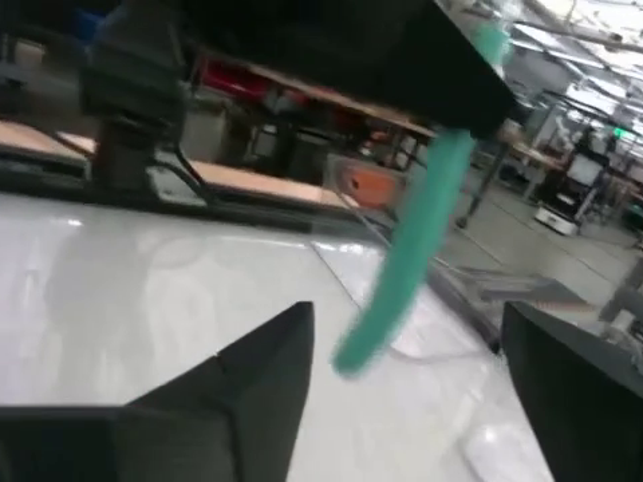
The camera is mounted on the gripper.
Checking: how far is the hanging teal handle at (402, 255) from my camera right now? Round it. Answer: Depth: 12 cm.
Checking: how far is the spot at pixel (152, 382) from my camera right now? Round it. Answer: Depth: 28 cm.
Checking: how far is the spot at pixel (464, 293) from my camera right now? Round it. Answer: Depth: 52 cm.
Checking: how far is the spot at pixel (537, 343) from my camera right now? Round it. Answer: Depth: 8 cm.
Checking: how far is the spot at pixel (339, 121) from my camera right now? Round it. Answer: Depth: 318 cm.
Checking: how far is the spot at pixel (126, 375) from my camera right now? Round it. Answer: Depth: 28 cm.
